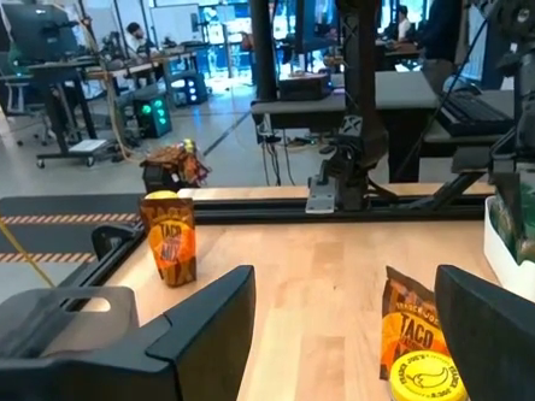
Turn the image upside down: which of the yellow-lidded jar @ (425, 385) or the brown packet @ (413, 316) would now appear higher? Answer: the yellow-lidded jar
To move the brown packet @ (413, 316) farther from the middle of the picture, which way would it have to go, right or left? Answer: right
